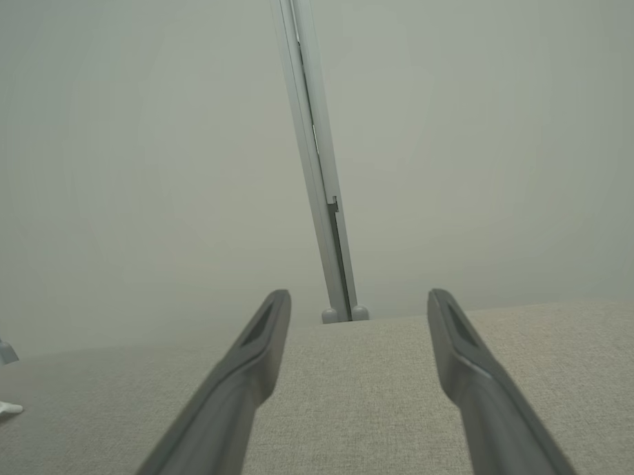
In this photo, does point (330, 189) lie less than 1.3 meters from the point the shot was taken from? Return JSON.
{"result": true}
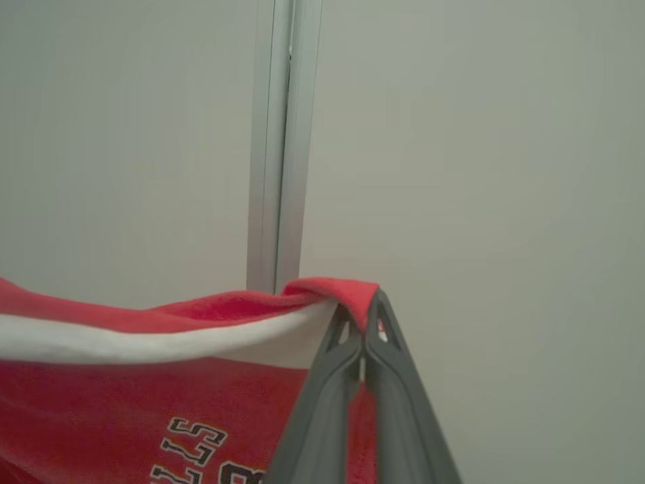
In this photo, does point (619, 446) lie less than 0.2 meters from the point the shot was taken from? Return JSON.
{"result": false}
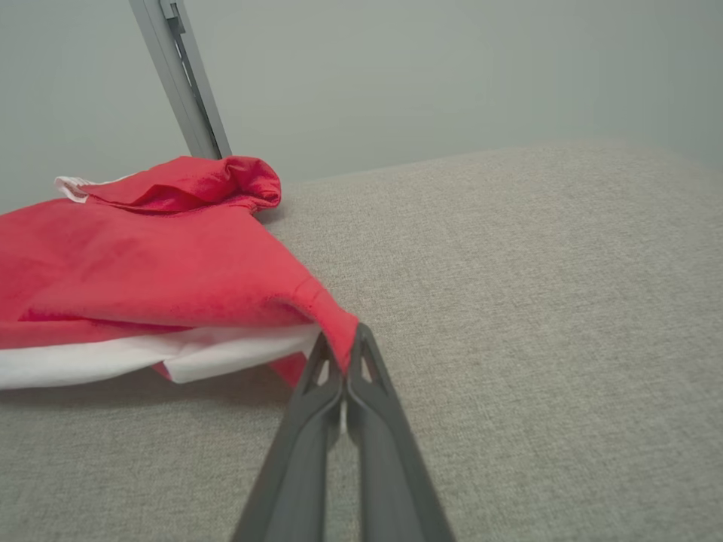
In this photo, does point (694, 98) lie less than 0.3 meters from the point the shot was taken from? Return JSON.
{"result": false}
